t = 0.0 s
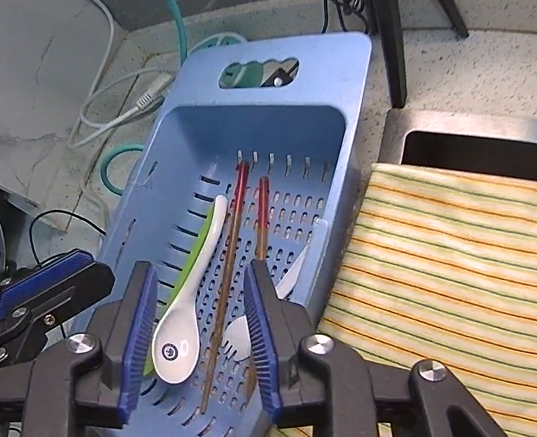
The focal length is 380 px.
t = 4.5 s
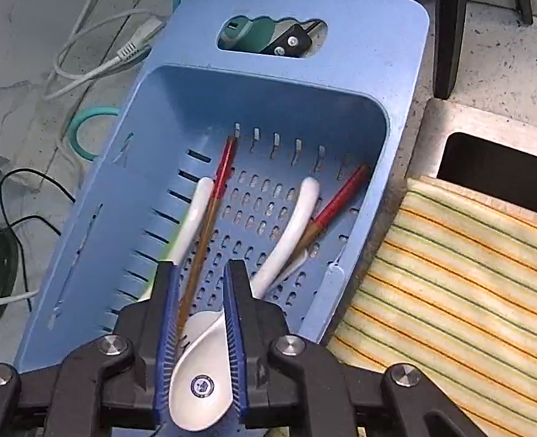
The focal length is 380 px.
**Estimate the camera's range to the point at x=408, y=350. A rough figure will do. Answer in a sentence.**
The depth is 172 millimeters.

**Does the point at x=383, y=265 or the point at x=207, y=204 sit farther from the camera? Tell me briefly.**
Looks like the point at x=207, y=204.

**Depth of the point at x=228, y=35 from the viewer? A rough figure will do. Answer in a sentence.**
It's roughly 211 millimeters from the lens.

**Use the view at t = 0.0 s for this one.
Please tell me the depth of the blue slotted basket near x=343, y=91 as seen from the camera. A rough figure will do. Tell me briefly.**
231 millimeters.

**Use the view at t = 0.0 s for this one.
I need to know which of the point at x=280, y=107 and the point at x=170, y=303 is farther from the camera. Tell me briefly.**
The point at x=170, y=303, by depth.

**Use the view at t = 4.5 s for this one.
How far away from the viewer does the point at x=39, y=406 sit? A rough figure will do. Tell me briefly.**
Maybe 62 millimeters.

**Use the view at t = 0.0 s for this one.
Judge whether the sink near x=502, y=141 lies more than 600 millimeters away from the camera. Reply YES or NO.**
NO

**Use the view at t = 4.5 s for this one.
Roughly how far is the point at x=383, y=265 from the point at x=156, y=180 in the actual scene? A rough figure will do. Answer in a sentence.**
It's about 172 millimeters.

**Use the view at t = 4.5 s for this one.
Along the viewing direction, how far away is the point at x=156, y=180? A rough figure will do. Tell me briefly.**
Close to 269 millimeters.

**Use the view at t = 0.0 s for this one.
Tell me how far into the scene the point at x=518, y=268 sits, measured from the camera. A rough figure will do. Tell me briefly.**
Approximately 189 millimeters.

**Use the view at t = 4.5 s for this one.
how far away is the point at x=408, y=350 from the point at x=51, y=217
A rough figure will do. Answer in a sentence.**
I get 373 millimeters.

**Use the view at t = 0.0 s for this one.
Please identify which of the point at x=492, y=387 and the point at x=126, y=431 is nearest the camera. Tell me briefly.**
the point at x=492, y=387

